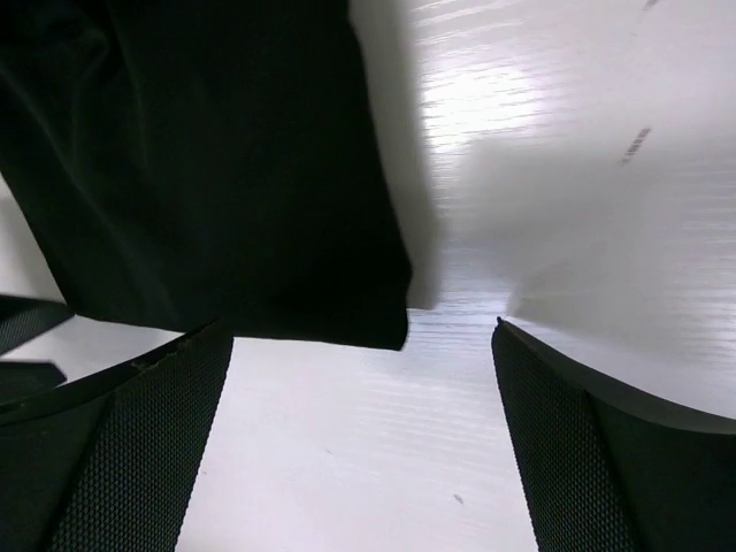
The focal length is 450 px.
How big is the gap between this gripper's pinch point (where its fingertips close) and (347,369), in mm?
56

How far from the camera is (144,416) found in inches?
3.82

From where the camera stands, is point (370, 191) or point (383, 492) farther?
point (383, 492)

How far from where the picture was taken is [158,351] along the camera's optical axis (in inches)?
4.51

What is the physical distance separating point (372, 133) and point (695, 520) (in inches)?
5.01

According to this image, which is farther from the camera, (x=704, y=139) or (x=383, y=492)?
(x=383, y=492)

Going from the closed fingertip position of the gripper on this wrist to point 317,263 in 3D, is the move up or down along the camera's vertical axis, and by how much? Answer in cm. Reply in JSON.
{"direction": "up", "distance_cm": 2.2}

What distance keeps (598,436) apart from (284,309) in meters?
0.120

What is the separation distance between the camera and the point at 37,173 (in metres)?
0.216

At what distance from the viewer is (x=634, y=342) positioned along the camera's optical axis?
14.1cm

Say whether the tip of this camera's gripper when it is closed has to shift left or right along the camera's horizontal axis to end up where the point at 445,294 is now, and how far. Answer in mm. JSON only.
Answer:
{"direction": "right", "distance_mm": 30}

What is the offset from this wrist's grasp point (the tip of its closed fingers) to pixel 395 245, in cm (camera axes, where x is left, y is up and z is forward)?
(-1.2, 2.9, 1.1)

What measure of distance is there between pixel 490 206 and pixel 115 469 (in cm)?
12.1

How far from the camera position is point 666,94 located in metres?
0.116

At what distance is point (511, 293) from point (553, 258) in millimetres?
19

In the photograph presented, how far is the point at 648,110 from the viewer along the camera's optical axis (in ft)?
0.389

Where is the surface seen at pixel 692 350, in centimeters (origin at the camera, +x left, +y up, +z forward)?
(-9.5, -2.3, 13.5)

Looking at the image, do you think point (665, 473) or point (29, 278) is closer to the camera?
point (665, 473)

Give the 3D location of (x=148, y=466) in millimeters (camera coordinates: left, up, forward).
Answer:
(51, -43, 99)

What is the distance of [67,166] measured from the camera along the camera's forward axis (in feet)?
0.650

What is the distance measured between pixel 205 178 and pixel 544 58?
0.117 m

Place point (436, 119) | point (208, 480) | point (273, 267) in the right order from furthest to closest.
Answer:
point (208, 480) → point (273, 267) → point (436, 119)

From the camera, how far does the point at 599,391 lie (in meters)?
0.088

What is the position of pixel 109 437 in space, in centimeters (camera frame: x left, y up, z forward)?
(5.1, -3.1, 8.5)

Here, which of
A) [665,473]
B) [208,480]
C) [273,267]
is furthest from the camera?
[208,480]

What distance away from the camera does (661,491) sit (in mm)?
62

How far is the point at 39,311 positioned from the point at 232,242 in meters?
0.196
